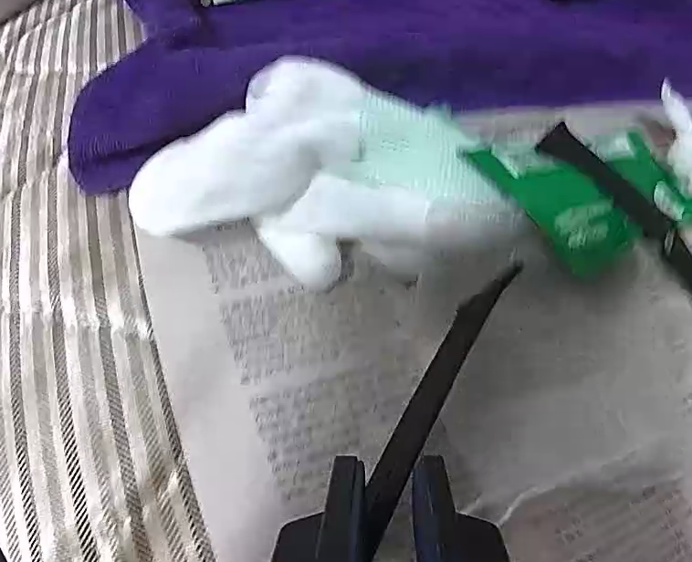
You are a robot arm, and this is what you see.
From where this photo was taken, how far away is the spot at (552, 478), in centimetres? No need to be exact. 14 cm
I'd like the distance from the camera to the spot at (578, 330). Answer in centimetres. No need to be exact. 17 cm
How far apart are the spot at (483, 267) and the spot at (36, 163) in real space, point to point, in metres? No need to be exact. 0.18 m
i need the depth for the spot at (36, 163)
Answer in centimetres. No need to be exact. 21 cm
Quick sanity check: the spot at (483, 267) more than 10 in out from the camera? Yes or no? No
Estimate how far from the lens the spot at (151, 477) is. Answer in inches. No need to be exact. 5 in
